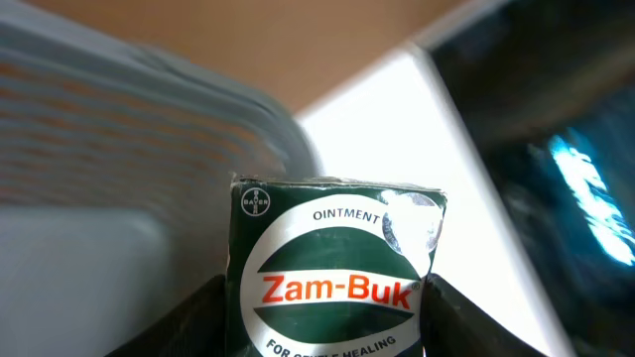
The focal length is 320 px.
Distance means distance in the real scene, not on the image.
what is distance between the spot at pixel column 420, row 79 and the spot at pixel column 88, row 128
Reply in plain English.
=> Straight line: 19.7 inches.
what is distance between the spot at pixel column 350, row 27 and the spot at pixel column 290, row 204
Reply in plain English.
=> Straight line: 18.9 inches.
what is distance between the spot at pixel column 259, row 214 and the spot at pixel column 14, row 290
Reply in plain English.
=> Straight line: 14.5 inches.
